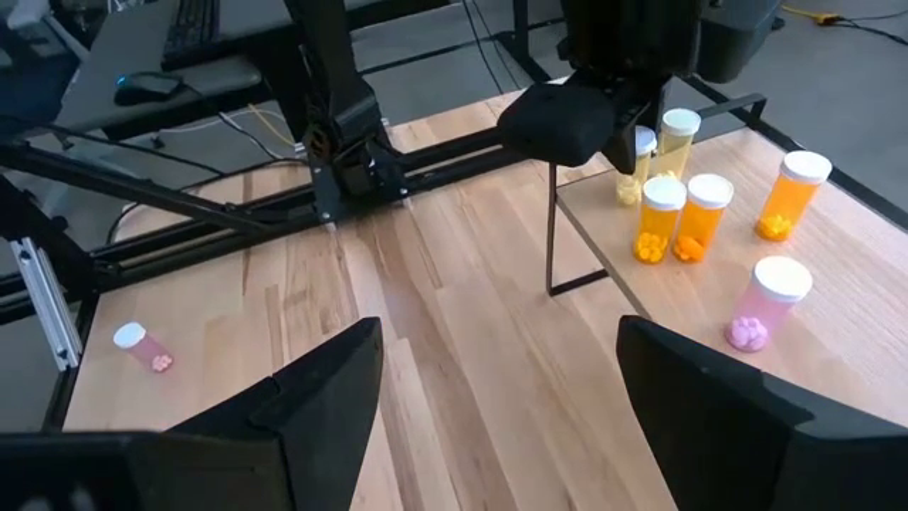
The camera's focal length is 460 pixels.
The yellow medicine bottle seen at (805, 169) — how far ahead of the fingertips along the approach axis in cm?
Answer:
19.7 centimeters
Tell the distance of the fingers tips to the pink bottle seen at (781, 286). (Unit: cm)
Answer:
20.1 centimeters
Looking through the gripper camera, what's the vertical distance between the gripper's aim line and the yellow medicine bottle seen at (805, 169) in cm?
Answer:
0.5 centimeters up
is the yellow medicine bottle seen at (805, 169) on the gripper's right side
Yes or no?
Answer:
yes
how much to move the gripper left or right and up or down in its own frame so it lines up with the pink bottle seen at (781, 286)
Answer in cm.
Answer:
15.4 centimeters right, 4.3 centimeters down
